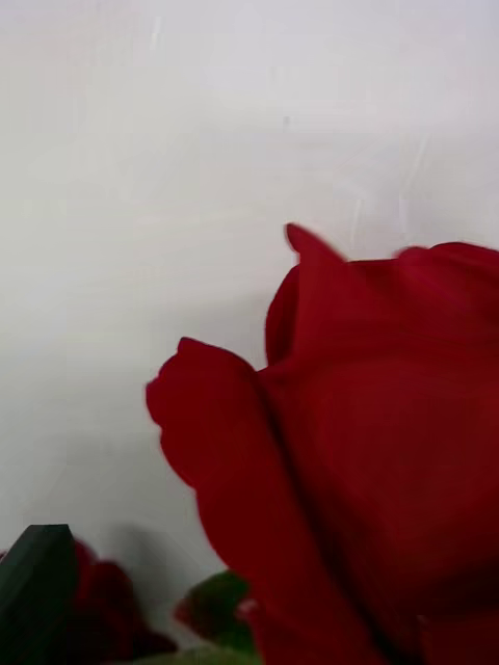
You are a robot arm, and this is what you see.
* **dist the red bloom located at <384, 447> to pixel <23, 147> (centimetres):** 13
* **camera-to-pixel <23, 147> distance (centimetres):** 12
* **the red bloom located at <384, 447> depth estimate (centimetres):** 9
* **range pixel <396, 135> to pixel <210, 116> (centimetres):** 5
